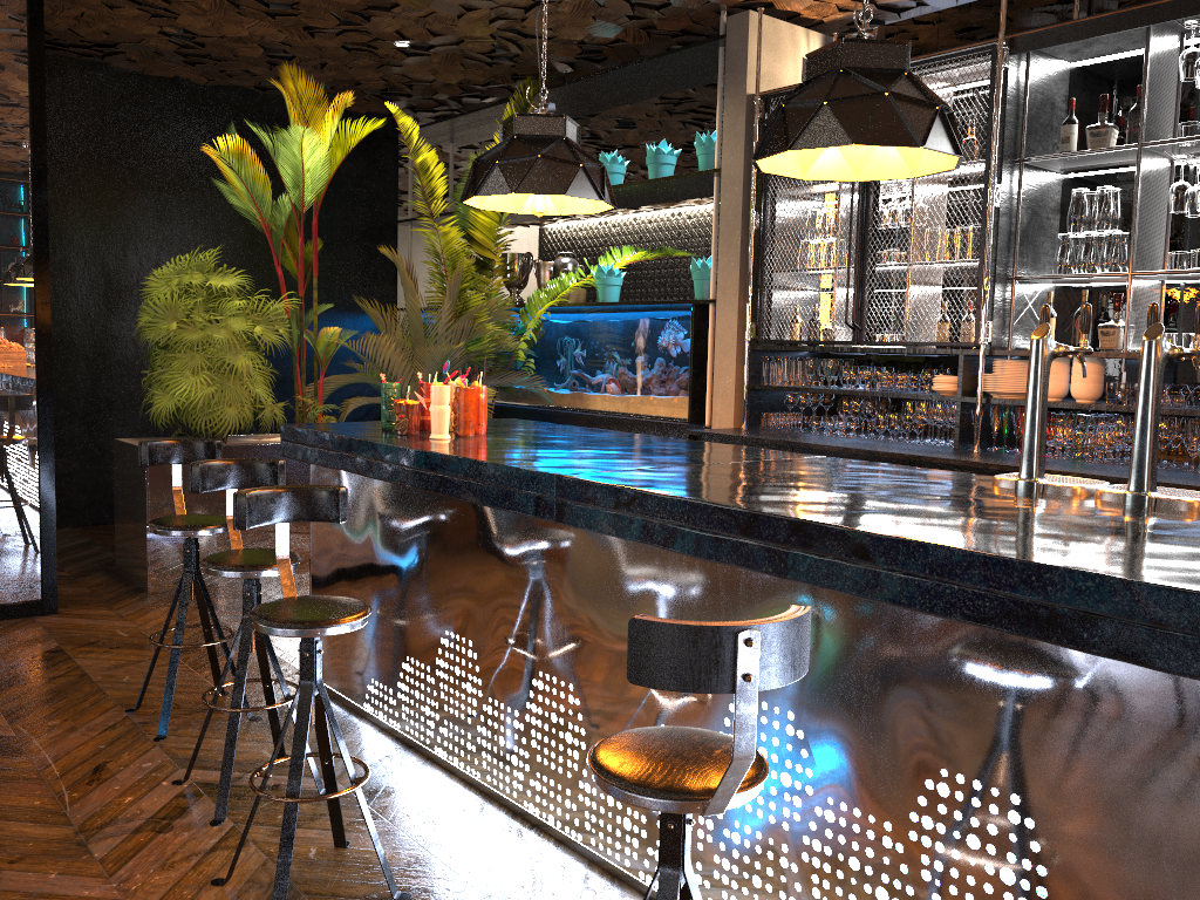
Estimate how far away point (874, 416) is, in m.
6.029
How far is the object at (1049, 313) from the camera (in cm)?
520.2
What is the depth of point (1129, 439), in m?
4.931
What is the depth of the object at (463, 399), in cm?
411.6
